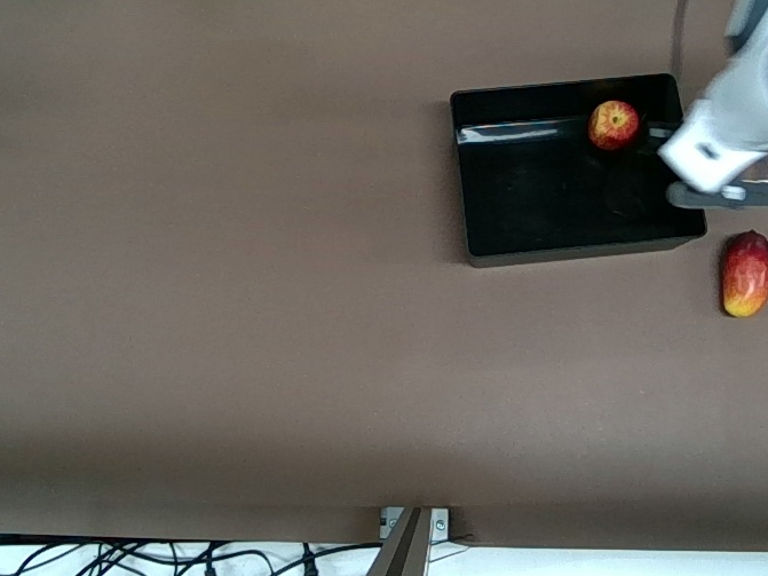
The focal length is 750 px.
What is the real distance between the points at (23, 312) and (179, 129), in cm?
33.7
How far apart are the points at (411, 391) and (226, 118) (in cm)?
49.6
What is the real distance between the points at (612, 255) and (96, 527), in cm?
78.1
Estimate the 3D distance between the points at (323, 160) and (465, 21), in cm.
32.4
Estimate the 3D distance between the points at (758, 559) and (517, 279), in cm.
46.7
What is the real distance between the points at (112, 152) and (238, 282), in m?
0.287
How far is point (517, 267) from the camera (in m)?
1.070
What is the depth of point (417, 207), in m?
1.103
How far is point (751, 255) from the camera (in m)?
1.047
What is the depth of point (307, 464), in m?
0.990
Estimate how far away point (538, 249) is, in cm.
108.0
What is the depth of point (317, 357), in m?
1.034
